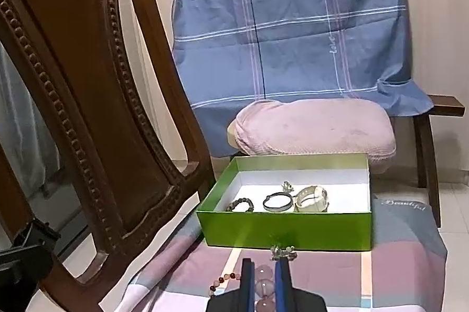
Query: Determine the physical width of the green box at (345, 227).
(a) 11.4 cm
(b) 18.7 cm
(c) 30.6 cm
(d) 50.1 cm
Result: c
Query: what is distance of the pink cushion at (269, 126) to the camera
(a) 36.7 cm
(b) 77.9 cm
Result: b
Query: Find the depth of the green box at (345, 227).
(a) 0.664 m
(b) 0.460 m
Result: b
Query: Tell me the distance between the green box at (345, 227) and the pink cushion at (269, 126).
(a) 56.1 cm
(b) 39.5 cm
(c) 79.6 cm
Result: b
